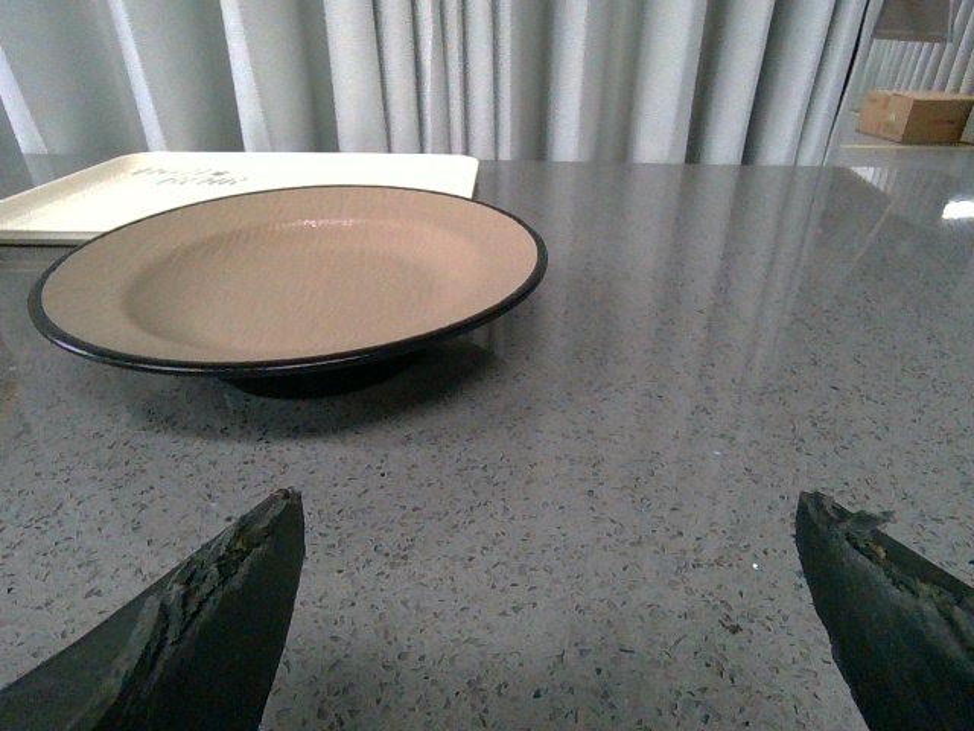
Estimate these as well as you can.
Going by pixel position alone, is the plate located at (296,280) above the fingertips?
yes
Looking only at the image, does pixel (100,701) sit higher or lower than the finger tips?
lower
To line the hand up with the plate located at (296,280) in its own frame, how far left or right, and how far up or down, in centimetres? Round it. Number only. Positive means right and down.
(-11, 5)
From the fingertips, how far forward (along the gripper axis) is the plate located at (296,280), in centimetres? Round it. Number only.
23
